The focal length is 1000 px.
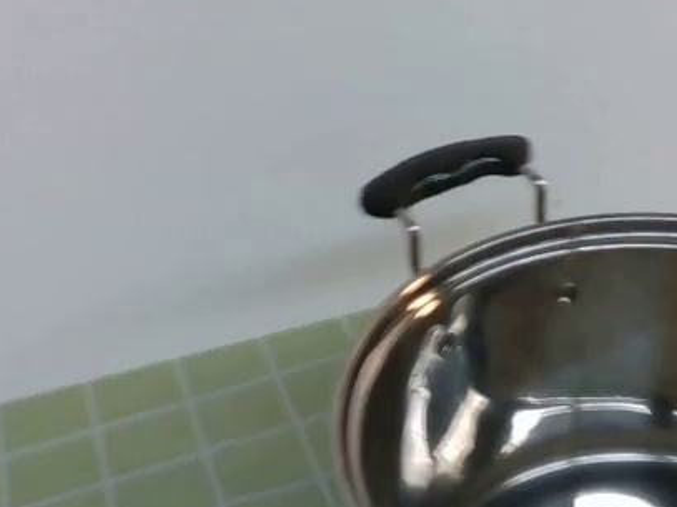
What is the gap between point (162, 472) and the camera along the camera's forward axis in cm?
49.9

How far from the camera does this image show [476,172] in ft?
1.401

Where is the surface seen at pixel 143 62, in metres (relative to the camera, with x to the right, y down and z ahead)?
(-0.090, -0.089, 0.475)

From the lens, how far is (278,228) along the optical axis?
1.787ft

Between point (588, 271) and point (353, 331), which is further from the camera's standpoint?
point (353, 331)

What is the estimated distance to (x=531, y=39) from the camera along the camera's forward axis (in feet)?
1.730

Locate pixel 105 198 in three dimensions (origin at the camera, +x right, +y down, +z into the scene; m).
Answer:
(-0.115, -0.027, 0.508)

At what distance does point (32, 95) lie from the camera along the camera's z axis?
47.0 cm

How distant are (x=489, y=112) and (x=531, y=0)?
6.4 centimetres

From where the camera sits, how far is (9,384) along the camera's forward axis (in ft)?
1.801

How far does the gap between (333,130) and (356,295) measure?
109 mm

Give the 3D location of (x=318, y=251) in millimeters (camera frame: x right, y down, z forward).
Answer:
(-11, -1, 561)

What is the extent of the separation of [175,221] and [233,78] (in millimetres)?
83

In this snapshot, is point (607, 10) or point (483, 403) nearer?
point (483, 403)

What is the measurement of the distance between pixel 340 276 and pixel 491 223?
94 mm

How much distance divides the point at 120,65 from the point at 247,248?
0.123m

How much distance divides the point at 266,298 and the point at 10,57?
0.618 ft

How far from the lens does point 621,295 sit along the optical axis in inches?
16.84

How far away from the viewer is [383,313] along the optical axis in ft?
1.251

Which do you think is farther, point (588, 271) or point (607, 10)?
point (607, 10)

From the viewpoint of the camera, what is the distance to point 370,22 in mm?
496
